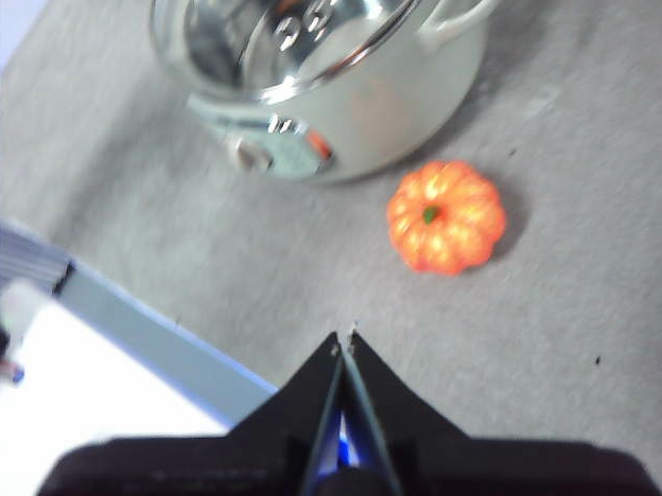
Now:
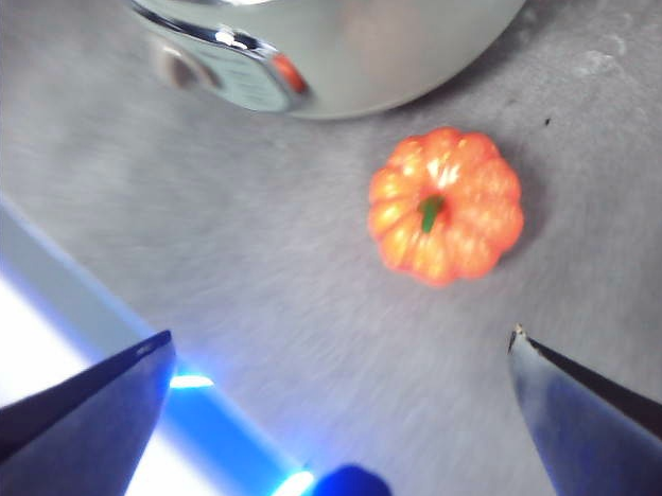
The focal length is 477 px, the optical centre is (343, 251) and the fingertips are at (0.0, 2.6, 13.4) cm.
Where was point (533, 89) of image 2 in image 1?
[497, 133]
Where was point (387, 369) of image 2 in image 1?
[427, 354]
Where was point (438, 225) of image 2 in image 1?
[438, 223]
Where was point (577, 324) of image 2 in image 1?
[569, 291]
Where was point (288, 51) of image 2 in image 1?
[317, 125]
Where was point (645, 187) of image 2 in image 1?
[596, 182]
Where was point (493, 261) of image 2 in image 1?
[487, 246]
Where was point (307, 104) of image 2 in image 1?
[333, 165]
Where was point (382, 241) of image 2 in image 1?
[401, 246]
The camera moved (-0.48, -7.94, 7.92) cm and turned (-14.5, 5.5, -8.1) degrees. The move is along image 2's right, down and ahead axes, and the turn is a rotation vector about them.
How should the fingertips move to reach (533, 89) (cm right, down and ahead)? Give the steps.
Same point in image 1: (497, 133)
Lens distortion: small
Without the rotation = (497, 133) rotated by (14.5, -5.5, 8.1) degrees = (485, 22)
Shift in y = 22 − 89 = -67 px
Pixels from centre = 22 − 251 = -229 px
Depth = (focal length × move down − pixels from centre × move ahead) / shift = (477 × (-7.94) − (-229) × 7.92) / (-67) = (-3787.38 − (-1813.68)) / (-67) = -1973.7 / (-67) = 29.5 cm
Right of the camera = (x − centre x) × depth / focal length = (533 − 343) × 29.5 / 477 = 11.8 cm
Down from the camera = (y − centre y) × depth / focal length = (89 − 251) × 29.5 / 477 = -10.0 cm
Offset = (right, down, depth) − fingertips = (11.8, -10.0, 29.5) − (0.0, 2.6, 13.4) = (11.8, -12.6, 16.1) cm
Would closing now pinch that exact spot? no
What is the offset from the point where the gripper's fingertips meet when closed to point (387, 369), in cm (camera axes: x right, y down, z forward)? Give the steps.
Same point in image 1: (427, 354)
Lens distortion: small
Without the rotation = (427, 354) rotated by (14.5, -5.5, 8.1) degrees = (373, 239)
Shift in y = 239 − 369 = -130 px
Pixels from centre = 239 − 251 = -12 px
Depth = (focal length × move down − pixels from centre × move ahead) / shift = (477 × (-7.94) − (-12) × 7.92) / (-130) = (-3787.38 − (-95.04)) / (-130) = -3692.34 / (-130) = 28.4 cm
Right of the camera = (x − centre x) × depth / focal length = (387 − 343) × 28.4 / 477 = 2.6 cm
Down from the camera = (y − centre y) × depth / focal length = (369 − 251) × 28.4 / 477 = 7.0 cm
Offset = (right, down, depth) − fingertips = (2.6, 7.0, 28.4) − (0.0, 2.6, 13.4) = (2.6, 4.4, 15.0) cm
Would closing now pinch that exact spot? no
